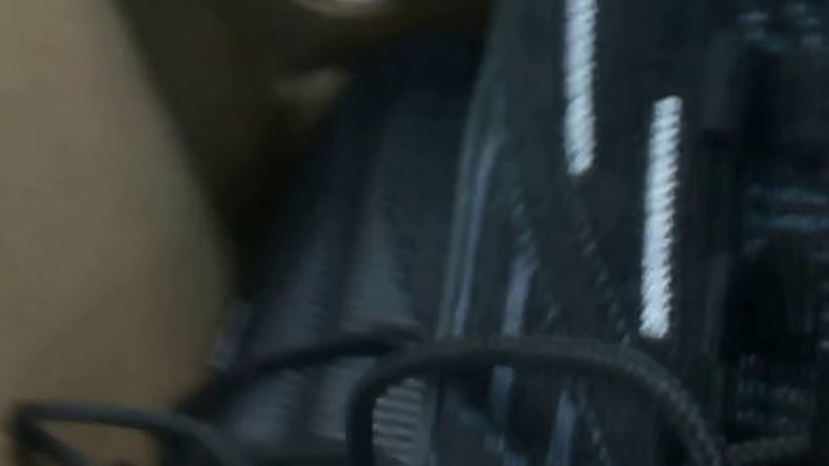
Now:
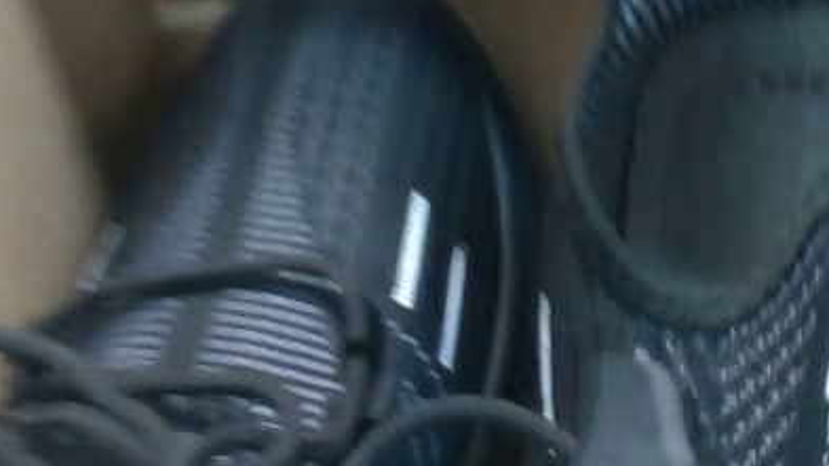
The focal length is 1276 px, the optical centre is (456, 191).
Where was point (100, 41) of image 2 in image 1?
[224, 126]
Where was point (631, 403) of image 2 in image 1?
on the gripper
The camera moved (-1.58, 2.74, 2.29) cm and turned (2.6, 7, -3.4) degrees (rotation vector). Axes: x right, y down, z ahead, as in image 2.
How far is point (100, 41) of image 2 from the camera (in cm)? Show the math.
In image 1: (224, 126)
Lens distortion: small
Corrected for the turn = (224, 126) rotated by (-2.6, -7, 3.4) degrees = (62, 164)
Disparity in y = 164 - 41 = 123 px
Pixels from centre = 164 - 191 = -27 px
Depth = (focal length * move down - pixels from centre * move ahead) / disparity = (1276 * 2.74 - (-27) * 2.29) / 123 = (3496.24 - (-61.83)) / 123 = 3558.07 / 123 = 28.9 cm
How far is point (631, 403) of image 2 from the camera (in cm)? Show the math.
In image 1: it moves with the camera, so can't triangulate
Depth ≈ 9.2 cm
